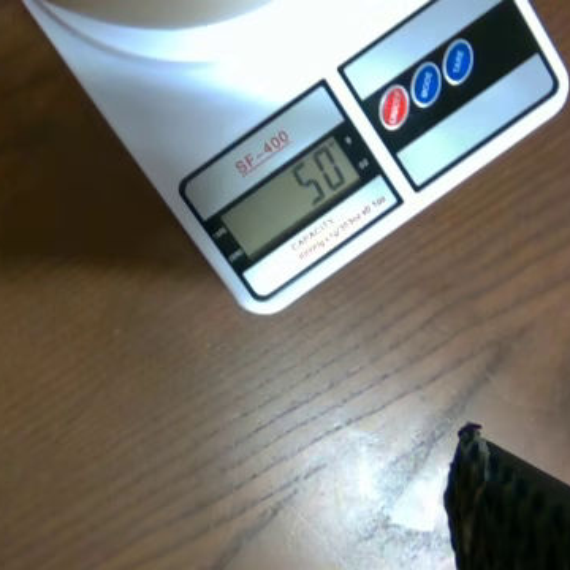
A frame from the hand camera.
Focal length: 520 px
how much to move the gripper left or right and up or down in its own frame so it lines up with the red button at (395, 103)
Right by 6.9 cm and up by 4.9 cm.
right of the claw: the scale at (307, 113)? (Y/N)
Y.
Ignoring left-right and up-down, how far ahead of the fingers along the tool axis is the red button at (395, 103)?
13.1 cm.
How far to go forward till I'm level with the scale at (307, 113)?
12.8 cm.
